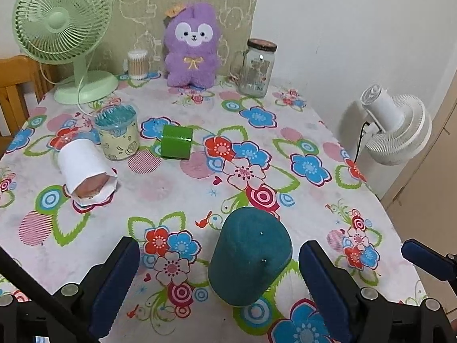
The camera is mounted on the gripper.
<question>If both were the same real size, which would look smaller in the photo: the green fan or the dark teal cup located at (249,258)?
a) the green fan
b) the dark teal cup</question>
<answer>a) the green fan</answer>
<question>Would a person facing the camera see the green fan to the left of the green cup located at (177,147)?
a) yes
b) no</question>
<answer>b) no</answer>
<question>If pixels are streamed from the bottom row upward, does the green fan arrive after the dark teal cup located at (249,258)?
a) yes
b) no</question>
<answer>a) yes</answer>
<question>Working left-to-right across the frame, which of the green fan and the dark teal cup located at (249,258) gets handled last, the green fan or the dark teal cup located at (249,258)?
a) the dark teal cup
b) the green fan</question>
<answer>a) the dark teal cup</answer>
<question>If this photo were flipped top-to-bottom, would the green cup located at (177,147) appear to the right or left of the white paper cup located at (87,172)?
a) right
b) left</question>
<answer>a) right</answer>
<question>A vertical line sweeps across the photo from right to left. Which does it reach last, the dark teal cup located at (249,258) or the cream mug?
a) the cream mug
b) the dark teal cup</question>
<answer>a) the cream mug</answer>
